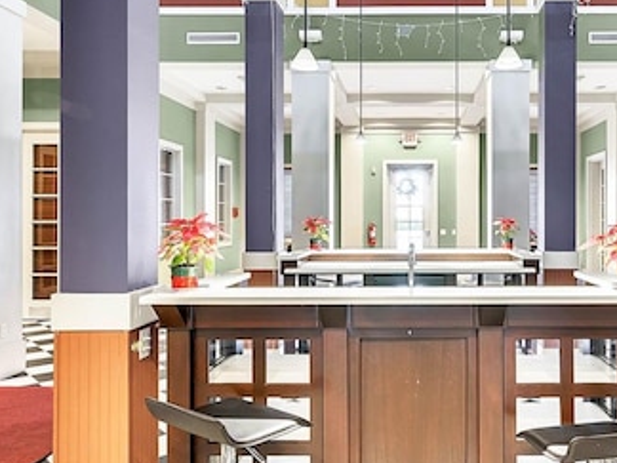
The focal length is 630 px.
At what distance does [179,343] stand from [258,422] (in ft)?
1.96

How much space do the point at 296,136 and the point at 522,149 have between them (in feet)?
9.19

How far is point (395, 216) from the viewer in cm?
1330

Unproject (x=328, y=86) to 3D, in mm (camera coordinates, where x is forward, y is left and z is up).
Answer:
(7765, -277, 1777)

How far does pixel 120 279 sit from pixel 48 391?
3.26m

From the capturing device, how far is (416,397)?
253 centimetres

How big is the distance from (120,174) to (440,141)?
440 inches

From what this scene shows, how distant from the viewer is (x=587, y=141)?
11.7m

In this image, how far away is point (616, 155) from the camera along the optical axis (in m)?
9.70

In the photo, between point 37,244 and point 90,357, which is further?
point 37,244

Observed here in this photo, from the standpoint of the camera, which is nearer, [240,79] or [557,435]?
[557,435]

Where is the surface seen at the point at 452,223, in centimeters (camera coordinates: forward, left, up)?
(1298, -308, 16)

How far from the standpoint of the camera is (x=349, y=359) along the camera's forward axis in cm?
257

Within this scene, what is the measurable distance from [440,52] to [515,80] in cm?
98

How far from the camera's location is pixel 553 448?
197 cm

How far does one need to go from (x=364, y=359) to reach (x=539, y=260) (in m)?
3.88

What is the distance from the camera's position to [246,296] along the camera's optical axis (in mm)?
2533

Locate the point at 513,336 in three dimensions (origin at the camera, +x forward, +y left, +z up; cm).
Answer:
(247, -84, -43)

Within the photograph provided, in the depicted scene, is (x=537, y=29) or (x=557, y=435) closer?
(x=557, y=435)

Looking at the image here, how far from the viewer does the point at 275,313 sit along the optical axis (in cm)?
261

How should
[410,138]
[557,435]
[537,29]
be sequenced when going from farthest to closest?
[410,138] → [537,29] → [557,435]

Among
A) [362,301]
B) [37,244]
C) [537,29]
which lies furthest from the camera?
[37,244]

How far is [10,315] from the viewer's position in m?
5.98
